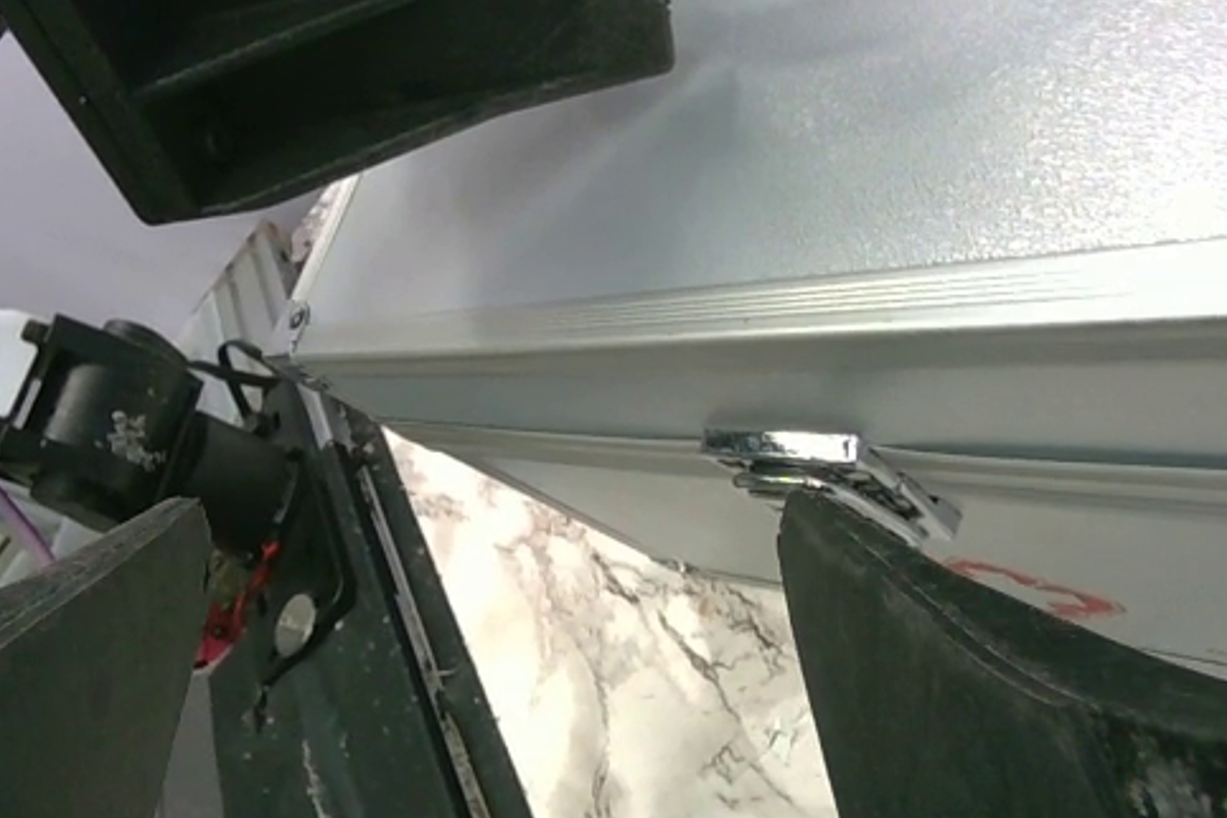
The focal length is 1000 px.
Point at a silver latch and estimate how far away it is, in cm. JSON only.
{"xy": [834, 463], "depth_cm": 14.7}
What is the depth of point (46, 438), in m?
0.42
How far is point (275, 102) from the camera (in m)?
0.16
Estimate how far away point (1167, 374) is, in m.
0.10
